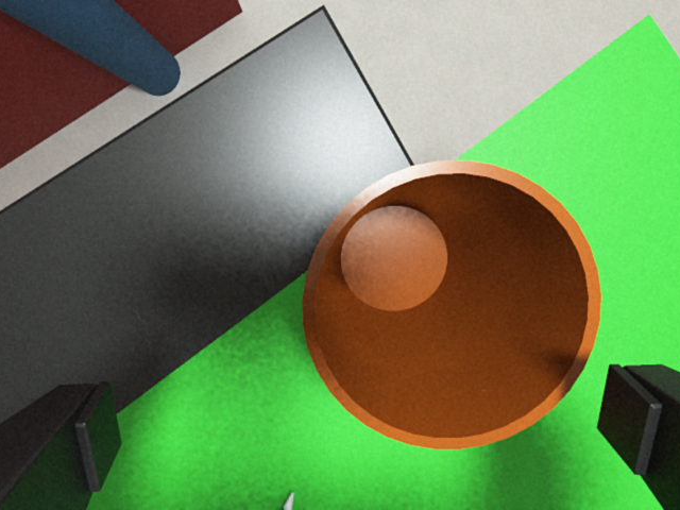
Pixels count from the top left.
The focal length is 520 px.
Give the horizontal offset in the image from the fingertips to the cup. I need it in cm. Answer in a sentence.
To be in line with the cup, the fingertips should slide 4.7 centimetres to the right.
Between pixel x=35, y=345 and pixel x=558, y=384, which lies closer to the gripper fingers? Answer in a sentence.
Considering pixel x=35, y=345 and pixel x=558, y=384, the one nearest the gripper tips turns out to be pixel x=558, y=384.
Sideways adjustment for pixel x=201, y=458? I need it in cm. Answer in a sentence.
Compared with the fingertips, pixel x=201, y=458 sits off to the side by 5.6 centimetres to the left.
